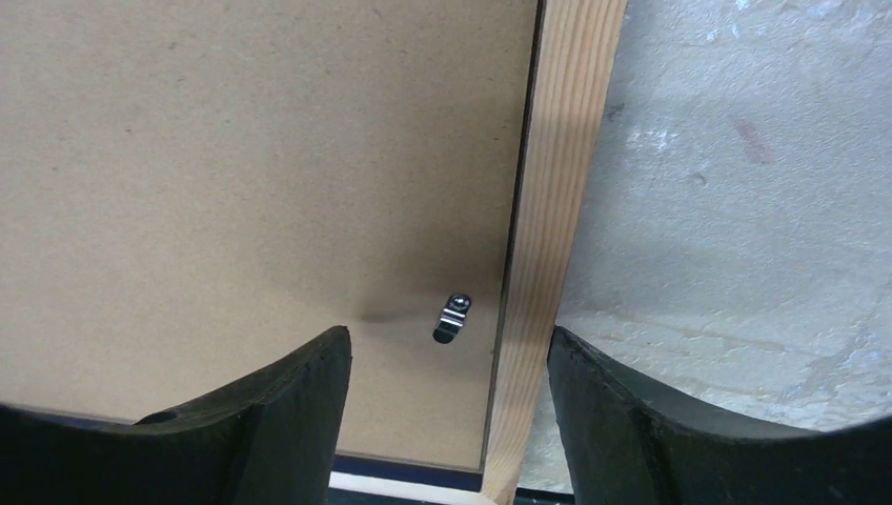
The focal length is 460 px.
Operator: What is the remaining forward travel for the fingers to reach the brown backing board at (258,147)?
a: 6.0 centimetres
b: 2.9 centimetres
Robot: b
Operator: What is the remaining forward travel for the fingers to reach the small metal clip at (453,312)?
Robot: 0.9 centimetres
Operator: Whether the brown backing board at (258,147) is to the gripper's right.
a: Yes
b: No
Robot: b
